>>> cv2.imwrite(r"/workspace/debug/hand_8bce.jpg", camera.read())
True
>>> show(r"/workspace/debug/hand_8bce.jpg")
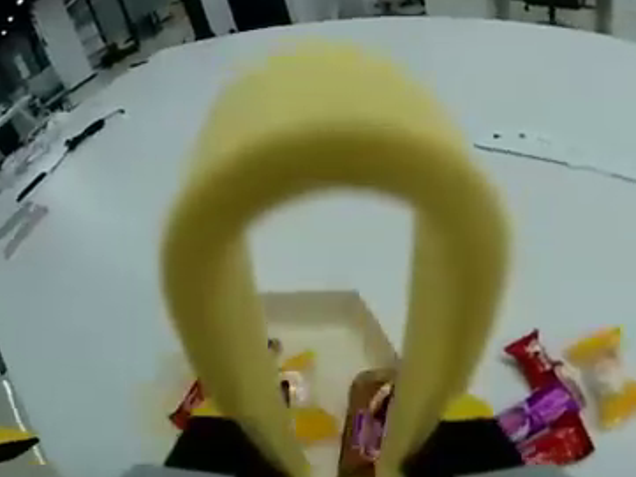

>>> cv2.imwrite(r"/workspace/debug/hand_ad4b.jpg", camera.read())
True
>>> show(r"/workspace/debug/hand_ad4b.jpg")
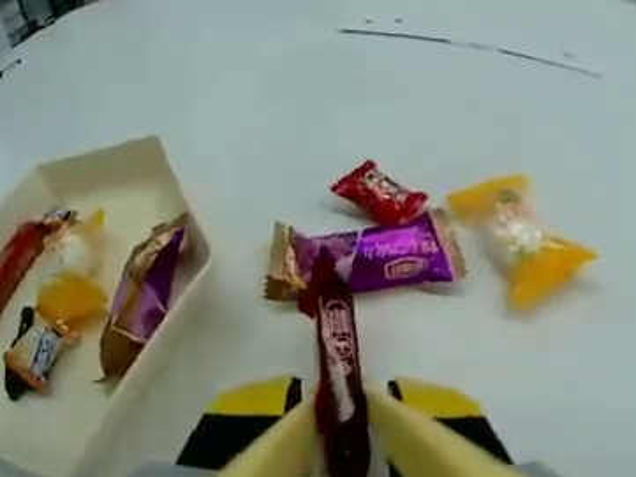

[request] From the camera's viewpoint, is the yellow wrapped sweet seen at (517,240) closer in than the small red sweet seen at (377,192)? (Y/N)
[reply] Y
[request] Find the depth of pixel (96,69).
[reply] ~42.2 cm
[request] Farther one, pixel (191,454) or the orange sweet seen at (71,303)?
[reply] the orange sweet seen at (71,303)
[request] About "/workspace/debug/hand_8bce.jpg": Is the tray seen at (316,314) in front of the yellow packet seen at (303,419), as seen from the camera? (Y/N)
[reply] N
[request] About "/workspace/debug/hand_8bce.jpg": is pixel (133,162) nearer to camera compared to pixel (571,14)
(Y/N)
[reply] Y
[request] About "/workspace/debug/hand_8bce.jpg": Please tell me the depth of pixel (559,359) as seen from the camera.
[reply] ~22.2 cm
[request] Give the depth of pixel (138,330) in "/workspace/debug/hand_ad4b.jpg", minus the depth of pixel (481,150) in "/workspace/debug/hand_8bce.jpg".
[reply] -27.5 cm
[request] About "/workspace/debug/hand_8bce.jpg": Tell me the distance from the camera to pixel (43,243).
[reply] ~54.8 cm
